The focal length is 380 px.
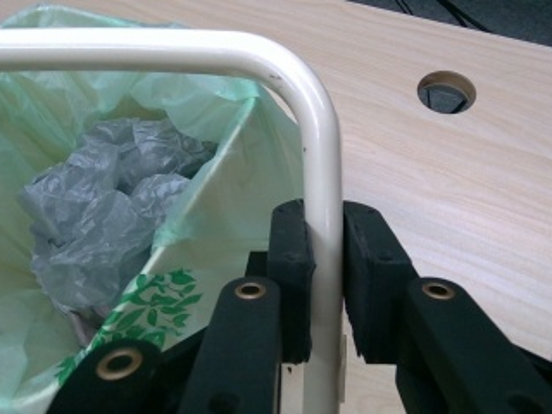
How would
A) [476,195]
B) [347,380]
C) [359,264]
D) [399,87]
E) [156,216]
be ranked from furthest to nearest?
[399,87] → [476,195] → [347,380] → [156,216] → [359,264]

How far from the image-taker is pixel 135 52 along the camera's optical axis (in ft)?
0.30

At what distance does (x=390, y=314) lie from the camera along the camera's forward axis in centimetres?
7.5

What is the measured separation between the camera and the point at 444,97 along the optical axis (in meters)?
0.33

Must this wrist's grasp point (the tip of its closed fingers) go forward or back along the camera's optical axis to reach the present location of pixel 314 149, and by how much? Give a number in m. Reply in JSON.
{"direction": "back", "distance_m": 0.023}

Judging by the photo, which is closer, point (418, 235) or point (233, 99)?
point (233, 99)

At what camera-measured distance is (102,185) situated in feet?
0.62

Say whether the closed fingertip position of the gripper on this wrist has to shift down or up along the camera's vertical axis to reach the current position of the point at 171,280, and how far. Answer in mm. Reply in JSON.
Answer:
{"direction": "down", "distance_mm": 20}

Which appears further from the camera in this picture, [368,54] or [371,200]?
[368,54]

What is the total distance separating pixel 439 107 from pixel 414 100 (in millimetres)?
22

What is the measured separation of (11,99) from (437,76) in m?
0.33

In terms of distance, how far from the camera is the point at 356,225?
0.295 ft

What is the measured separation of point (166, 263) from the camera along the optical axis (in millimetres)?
133

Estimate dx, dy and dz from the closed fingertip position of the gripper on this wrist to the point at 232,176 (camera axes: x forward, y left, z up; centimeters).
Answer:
(3.9, 3.1, 1.9)

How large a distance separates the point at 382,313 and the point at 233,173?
3.62 inches

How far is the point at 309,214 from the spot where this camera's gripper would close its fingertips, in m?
0.02

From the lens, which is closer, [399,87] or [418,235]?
[418,235]

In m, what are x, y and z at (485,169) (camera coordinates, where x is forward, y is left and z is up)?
(0.286, -0.164, 0.029)

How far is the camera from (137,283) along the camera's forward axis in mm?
125

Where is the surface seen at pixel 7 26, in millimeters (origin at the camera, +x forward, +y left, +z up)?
(200, 140, 94)

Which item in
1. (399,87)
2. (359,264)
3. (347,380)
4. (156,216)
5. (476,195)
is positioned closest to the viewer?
(359,264)

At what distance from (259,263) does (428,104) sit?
0.972ft

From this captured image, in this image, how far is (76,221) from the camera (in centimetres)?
18.5

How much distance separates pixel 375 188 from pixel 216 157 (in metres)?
0.18

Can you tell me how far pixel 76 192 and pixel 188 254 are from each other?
0.09 meters

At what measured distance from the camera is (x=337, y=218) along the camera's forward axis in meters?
0.09

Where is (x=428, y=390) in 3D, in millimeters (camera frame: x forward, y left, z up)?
(63, -26, -31)
